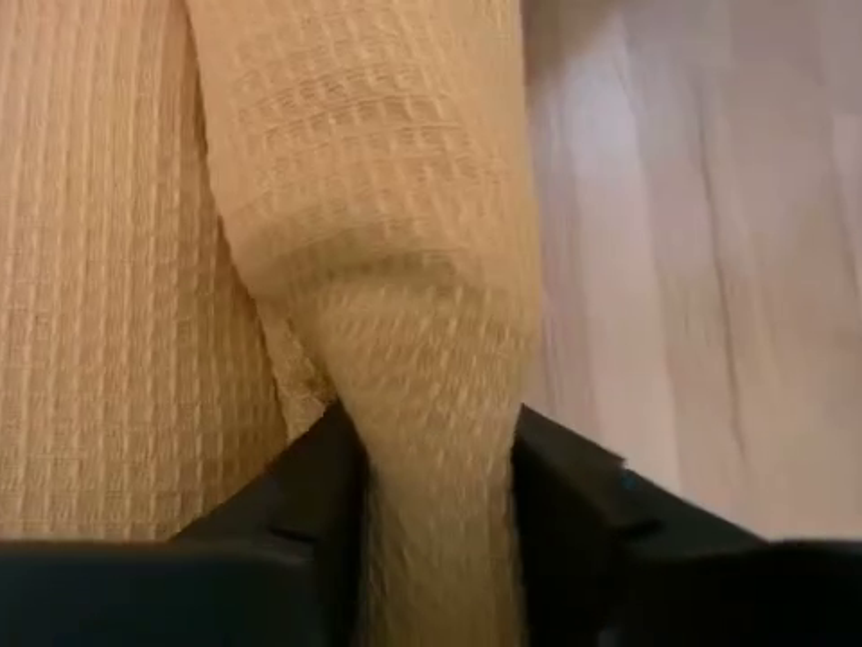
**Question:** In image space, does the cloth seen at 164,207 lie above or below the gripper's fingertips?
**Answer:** above

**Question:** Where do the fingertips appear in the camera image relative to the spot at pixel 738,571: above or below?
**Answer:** above

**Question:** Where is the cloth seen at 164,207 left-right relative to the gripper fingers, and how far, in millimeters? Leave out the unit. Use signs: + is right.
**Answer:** -49

